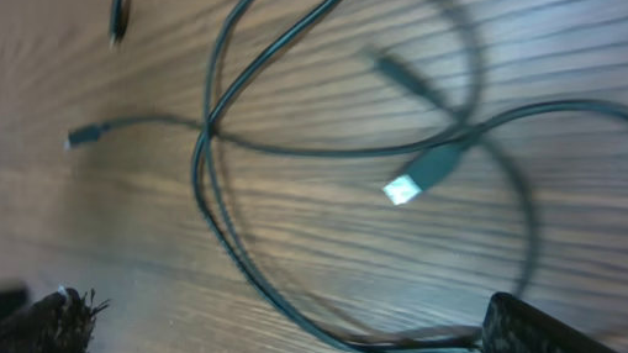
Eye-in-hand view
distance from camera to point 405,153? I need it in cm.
From the viewpoint of this photo, point 405,153 is 21.1 centimetres away.

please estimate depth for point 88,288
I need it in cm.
The camera sees point 88,288 at a depth of 36.1 centimetres.

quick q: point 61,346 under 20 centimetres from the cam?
yes

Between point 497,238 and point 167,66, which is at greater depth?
Depth comparison of point 497,238 and point 167,66: the farther is point 167,66.

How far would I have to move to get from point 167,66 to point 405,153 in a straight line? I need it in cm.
In the real scene, point 167,66 and point 405,153 are separated by 17.6 centimetres, point to point.

